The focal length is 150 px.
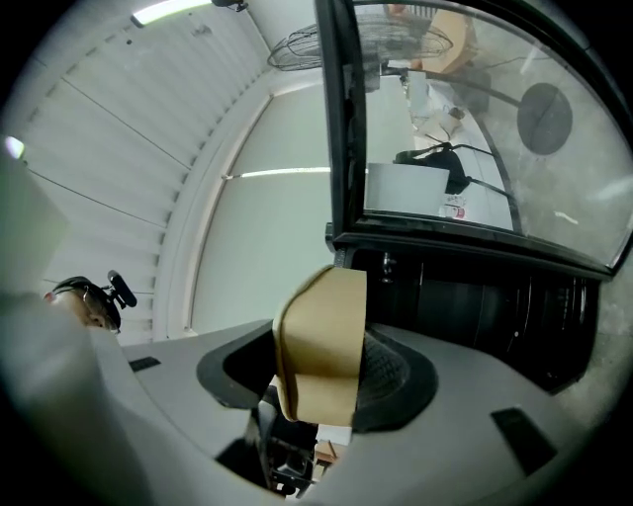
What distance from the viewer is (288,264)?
40.97 inches

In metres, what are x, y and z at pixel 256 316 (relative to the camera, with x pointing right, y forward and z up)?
(-0.462, 1.021, -0.510)

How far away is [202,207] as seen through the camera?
1.298 metres

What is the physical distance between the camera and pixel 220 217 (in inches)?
52.67

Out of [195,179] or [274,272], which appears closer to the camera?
[274,272]

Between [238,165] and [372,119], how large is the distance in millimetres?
1793

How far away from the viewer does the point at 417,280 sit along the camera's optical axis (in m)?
0.271

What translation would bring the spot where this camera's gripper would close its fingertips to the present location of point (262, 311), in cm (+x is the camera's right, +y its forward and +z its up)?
(-40.3, 91.0, -41.1)

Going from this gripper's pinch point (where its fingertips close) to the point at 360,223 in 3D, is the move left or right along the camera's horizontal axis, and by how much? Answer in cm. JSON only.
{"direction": "right", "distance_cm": 6.6}

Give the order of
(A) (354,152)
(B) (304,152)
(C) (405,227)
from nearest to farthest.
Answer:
1. (A) (354,152)
2. (C) (405,227)
3. (B) (304,152)

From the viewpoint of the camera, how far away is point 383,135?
141 mm

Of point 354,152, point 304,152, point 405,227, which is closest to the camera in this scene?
point 354,152

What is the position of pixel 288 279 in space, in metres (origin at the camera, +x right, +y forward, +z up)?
(-0.209, 1.019, -0.211)

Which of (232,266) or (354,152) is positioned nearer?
(354,152)

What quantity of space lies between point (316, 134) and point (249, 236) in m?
1.137

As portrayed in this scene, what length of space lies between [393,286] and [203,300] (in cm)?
162.5

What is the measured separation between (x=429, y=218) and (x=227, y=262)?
139.7 cm

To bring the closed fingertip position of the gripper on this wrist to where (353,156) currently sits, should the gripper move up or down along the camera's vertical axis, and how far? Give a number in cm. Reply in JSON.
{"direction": "up", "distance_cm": 15.9}

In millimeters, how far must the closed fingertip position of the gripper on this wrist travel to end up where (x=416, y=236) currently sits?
169

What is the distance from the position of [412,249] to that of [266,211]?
118.6 cm

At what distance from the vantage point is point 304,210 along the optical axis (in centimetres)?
109.7

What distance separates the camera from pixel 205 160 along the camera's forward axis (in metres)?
1.293

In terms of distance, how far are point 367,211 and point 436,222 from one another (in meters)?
0.097

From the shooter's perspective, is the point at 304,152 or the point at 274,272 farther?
the point at 304,152

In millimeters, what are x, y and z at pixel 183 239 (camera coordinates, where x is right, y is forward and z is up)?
(-1349, 1199, 92)

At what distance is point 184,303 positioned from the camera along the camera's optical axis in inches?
46.71

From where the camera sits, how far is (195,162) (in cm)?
128.3
